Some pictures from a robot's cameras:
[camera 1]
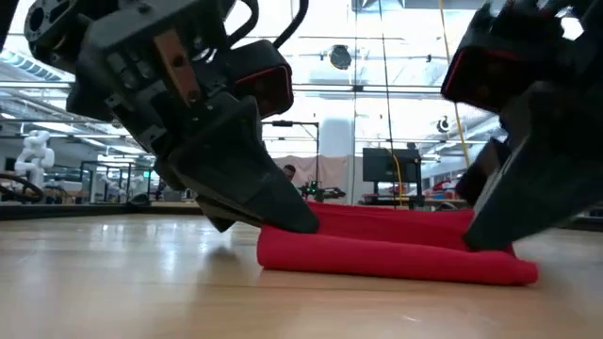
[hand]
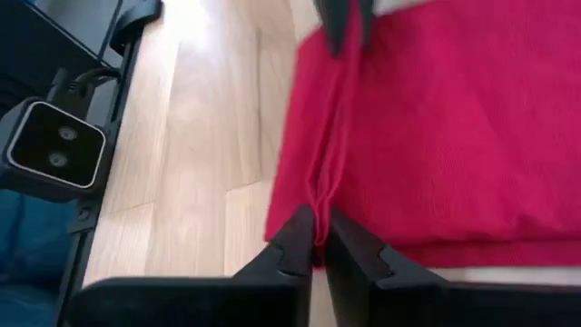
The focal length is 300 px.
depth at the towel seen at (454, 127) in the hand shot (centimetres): 10.9
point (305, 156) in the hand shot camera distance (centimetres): 12.5
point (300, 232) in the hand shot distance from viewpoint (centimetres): 8.1
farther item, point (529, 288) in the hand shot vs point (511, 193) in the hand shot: point (511, 193) in the hand shot
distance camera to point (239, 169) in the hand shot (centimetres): 14.8
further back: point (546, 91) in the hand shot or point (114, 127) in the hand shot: point (114, 127) in the hand shot
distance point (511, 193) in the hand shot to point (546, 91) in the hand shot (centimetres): 4.1
